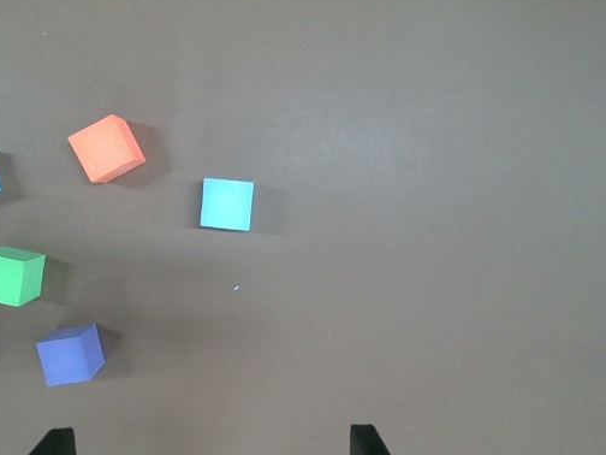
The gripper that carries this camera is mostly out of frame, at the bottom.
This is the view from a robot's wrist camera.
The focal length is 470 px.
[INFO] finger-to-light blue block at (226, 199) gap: 42 centimetres.
